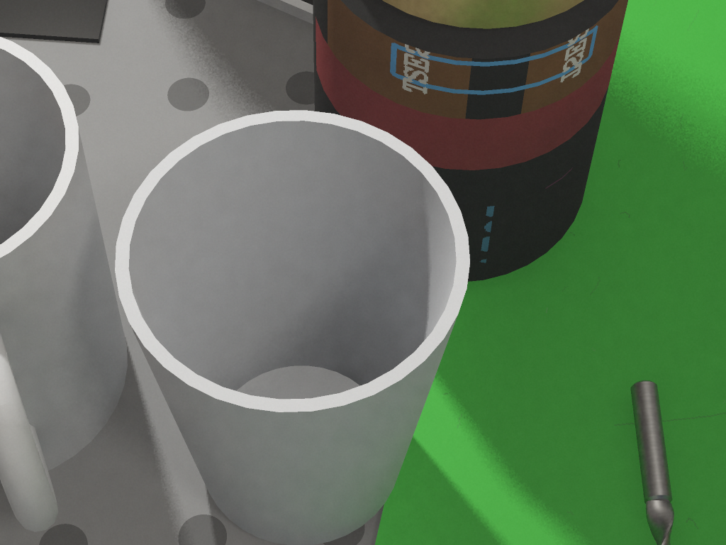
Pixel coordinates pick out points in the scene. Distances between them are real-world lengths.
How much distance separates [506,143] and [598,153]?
9.4 cm

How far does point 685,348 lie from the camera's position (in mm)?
472

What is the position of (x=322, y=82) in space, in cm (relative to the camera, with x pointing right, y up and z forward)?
(-1.0, 5.0, 43.8)

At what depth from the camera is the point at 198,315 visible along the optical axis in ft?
1.377

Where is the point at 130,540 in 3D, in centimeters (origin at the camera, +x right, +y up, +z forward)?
(-6.2, -7.1, 44.2)

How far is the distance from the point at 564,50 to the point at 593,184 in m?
0.111

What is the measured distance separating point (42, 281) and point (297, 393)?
0.321ft

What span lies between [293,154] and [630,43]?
17.4 cm

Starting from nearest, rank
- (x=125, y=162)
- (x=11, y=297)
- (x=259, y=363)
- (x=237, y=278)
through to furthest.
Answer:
(x=11, y=297), (x=237, y=278), (x=259, y=363), (x=125, y=162)

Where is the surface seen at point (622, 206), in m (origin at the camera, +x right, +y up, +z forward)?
(0.077, 0.019, 0.496)

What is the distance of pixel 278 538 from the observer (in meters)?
0.435

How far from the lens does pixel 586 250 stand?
1.600 ft

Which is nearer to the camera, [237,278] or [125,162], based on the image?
[237,278]

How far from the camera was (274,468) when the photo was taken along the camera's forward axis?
38.1 cm

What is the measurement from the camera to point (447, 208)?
373mm

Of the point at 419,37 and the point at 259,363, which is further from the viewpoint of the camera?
the point at 259,363

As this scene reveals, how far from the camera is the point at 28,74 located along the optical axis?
0.396 meters

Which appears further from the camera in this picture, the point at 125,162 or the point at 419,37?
the point at 125,162

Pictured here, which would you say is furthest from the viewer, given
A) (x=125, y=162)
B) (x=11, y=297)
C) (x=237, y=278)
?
(x=125, y=162)

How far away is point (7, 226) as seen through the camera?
46.7 cm

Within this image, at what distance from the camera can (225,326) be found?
434 mm

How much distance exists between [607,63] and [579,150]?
0.031 metres

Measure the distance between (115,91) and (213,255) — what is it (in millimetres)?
126
